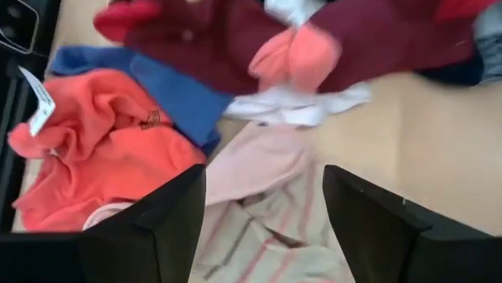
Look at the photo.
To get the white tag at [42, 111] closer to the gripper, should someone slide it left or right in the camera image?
right

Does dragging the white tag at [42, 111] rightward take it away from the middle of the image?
no

